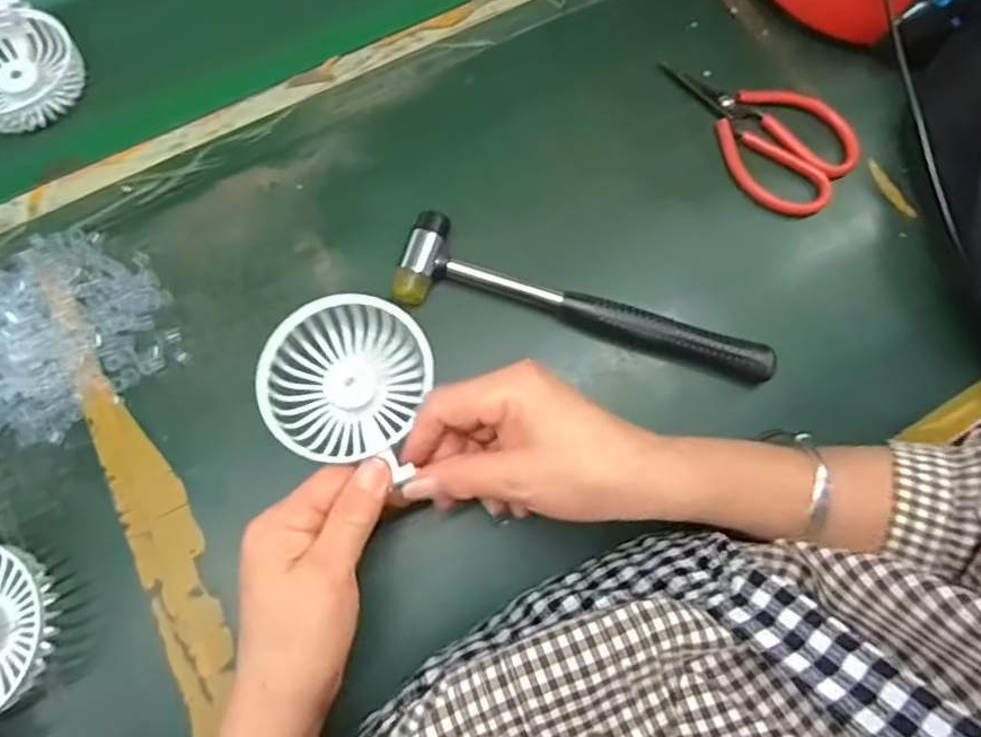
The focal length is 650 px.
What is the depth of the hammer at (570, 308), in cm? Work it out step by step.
Edge pixels: (408, 236), (766, 382)
Physical size parallel to the image plane ≈ 25.0 cm
Size in pixels = √((766 − 408)² + (382 − 236)²) = 387 px
Distance from the camera = focal length × physical size ÷ size in pixels = 650 × 25.0 ÷ 387 = 42.0 cm
